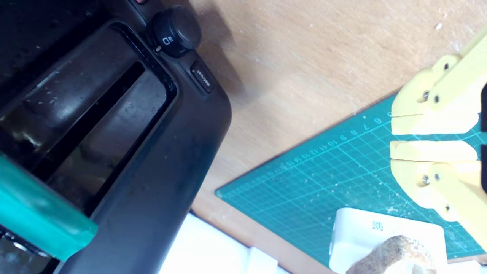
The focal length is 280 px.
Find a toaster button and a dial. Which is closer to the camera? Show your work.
Toaster button: at (201, 77), depth ≈ 24.8 cm
Dial: at (177, 27), depth ≈ 21.0 cm
Compare the depths: 21.0 < 24.8
Answer: dial
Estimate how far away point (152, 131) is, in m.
0.192
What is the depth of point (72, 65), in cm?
16.5
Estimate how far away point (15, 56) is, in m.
0.142
